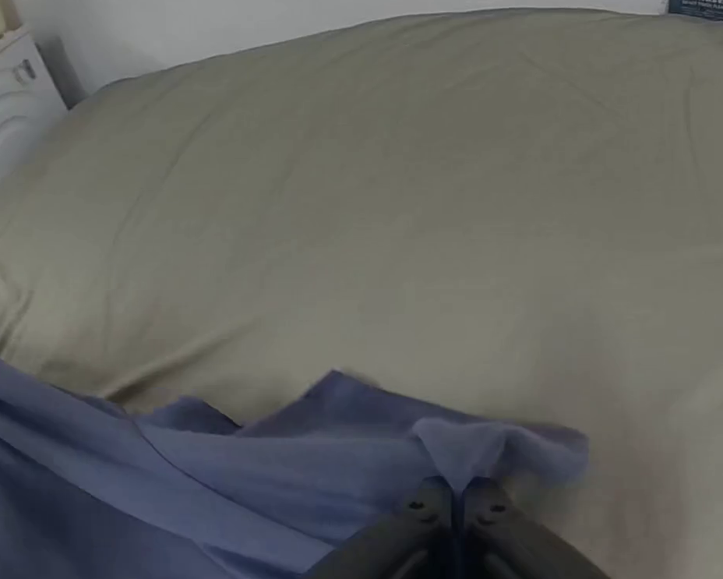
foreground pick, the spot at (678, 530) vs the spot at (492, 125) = spot at (678, 530)
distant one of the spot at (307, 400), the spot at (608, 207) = spot at (608, 207)
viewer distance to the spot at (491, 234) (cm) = 33.7
